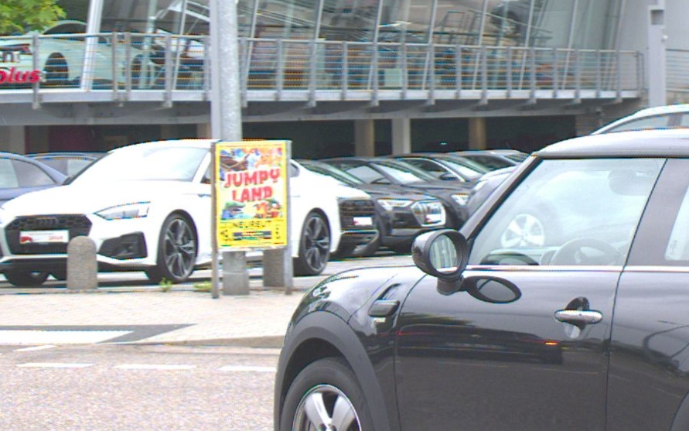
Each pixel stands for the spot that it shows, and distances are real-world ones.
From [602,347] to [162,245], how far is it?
1619 cm

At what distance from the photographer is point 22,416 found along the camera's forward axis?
13751 millimetres

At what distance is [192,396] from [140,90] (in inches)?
1069

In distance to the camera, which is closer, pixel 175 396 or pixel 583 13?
pixel 175 396

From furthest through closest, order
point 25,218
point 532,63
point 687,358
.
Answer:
point 532,63 → point 25,218 → point 687,358

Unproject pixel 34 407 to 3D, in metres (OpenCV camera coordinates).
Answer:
(-1.67, 1.03, 14.27)

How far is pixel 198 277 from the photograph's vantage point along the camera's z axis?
24529 millimetres

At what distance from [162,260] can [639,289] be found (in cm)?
1632

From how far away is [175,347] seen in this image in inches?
718

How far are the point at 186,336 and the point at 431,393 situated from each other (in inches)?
394

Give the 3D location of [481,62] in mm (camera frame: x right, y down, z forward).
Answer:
(2729, -3033, 52887)

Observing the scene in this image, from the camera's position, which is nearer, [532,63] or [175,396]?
[175,396]

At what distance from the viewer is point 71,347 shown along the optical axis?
1843cm

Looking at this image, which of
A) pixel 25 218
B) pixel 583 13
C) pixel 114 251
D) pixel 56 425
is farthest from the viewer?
pixel 583 13

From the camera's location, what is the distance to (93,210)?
24.4 m

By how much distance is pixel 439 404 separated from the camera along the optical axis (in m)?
9.12

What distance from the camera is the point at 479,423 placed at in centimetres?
885

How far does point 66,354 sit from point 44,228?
686 centimetres

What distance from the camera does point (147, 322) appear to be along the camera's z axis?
19.8 meters

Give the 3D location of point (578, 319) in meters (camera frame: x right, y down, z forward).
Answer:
(0.73, 0.32, 8.33)

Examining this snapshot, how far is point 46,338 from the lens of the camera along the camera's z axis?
62.9 ft

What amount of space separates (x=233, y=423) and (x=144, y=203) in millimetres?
11141
